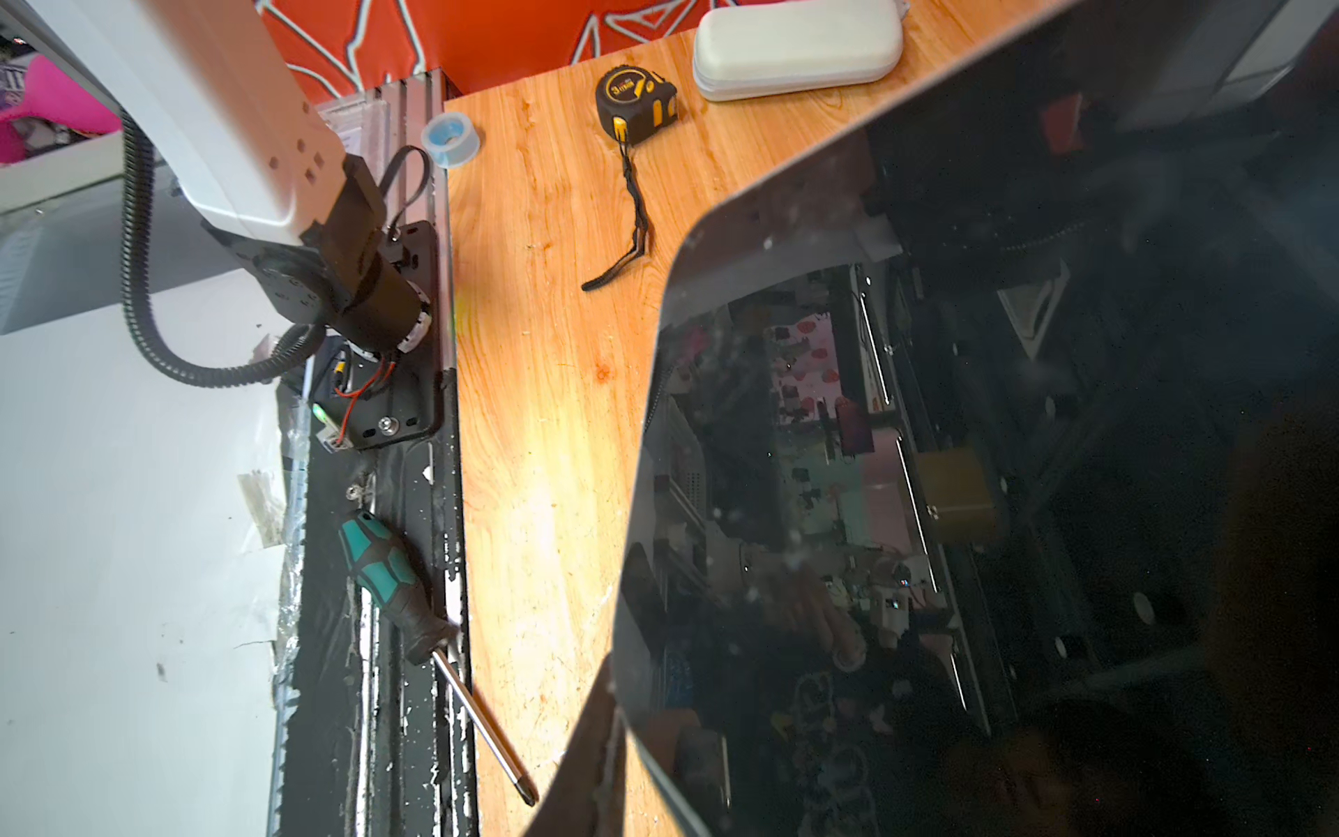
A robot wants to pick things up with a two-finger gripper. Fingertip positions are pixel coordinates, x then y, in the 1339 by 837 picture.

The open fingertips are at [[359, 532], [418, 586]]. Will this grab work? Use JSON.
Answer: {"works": false, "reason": "finger_hits_object"}

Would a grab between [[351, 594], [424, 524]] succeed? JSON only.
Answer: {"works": true}

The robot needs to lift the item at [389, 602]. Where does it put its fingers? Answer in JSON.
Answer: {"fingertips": [[368, 606], [429, 555]]}

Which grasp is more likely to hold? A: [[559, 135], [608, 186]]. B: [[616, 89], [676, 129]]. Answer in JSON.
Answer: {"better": "B", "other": "misses"}

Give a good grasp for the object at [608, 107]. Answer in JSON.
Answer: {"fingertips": [[593, 132], [686, 109]]}

